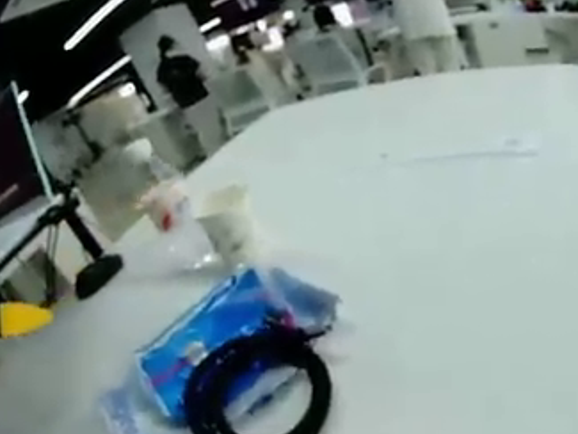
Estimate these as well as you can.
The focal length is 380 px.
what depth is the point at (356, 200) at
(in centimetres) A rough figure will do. 48
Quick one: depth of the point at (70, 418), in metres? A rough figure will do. 0.29
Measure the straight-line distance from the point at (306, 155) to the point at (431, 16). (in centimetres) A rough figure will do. 228
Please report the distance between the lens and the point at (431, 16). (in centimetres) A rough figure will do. 225
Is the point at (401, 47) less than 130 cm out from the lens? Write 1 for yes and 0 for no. 0
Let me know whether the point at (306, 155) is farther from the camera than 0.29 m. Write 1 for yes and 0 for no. 1
